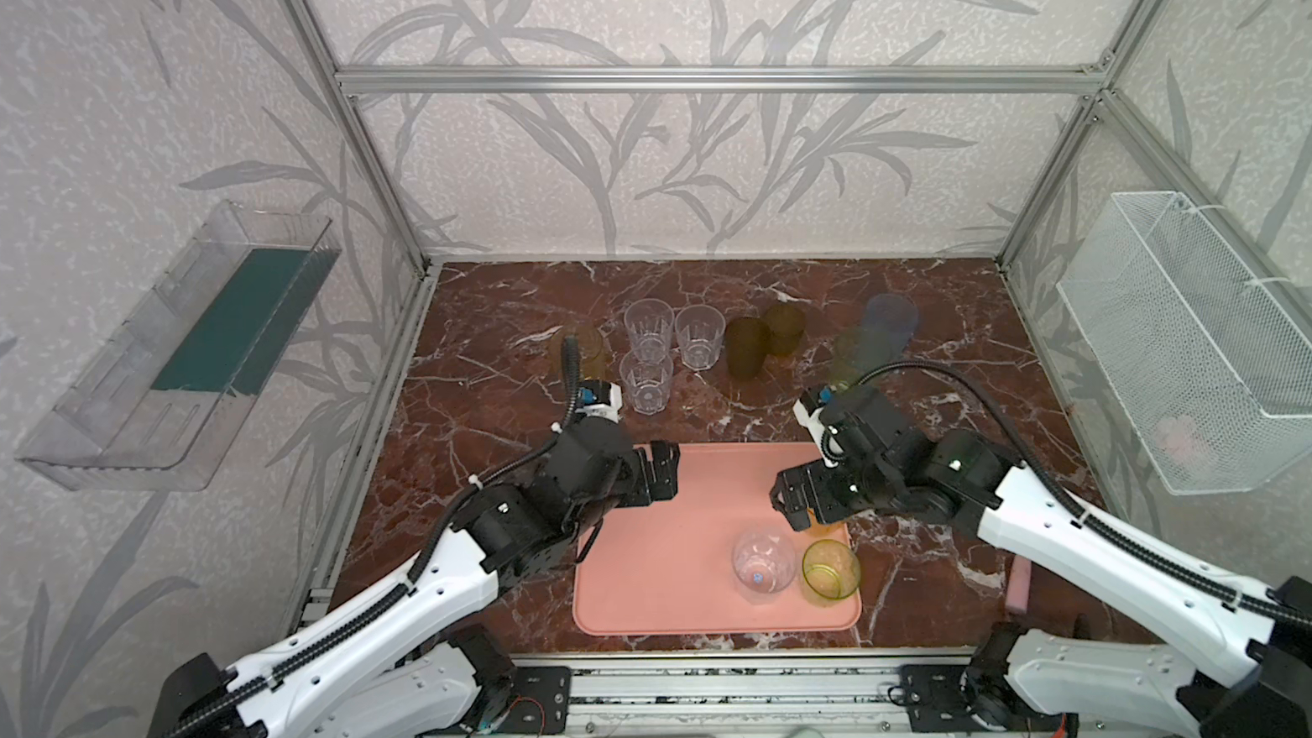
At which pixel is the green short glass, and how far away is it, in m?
(831, 570), 0.844 m
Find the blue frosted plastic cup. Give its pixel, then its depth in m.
(889, 322), 1.007 m
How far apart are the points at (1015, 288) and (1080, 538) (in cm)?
89.1
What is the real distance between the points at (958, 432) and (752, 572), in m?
0.41
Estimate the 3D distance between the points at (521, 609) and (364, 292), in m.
0.62
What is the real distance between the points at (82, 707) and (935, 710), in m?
0.89
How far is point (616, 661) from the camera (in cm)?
79.0
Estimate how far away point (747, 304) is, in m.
1.17
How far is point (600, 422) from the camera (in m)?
0.61
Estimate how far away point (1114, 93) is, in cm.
96.9
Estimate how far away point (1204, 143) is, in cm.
81.8
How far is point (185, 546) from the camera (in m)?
0.71
